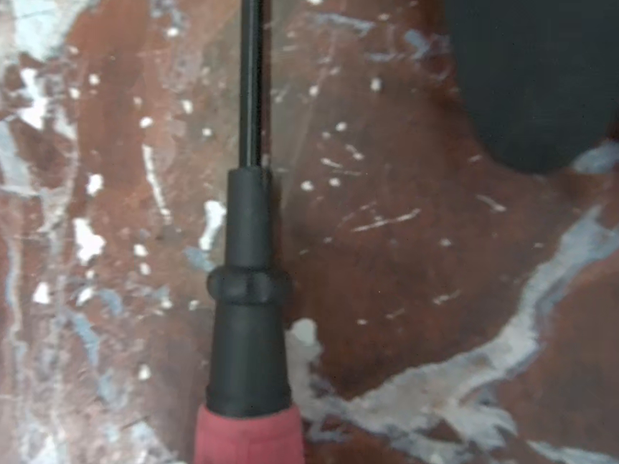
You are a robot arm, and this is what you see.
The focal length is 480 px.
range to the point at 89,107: 10.2 centimetres
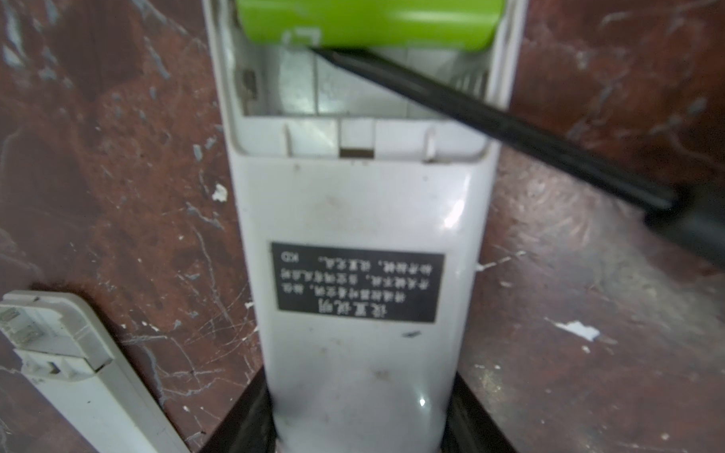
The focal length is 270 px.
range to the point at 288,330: 6.6 centimetres
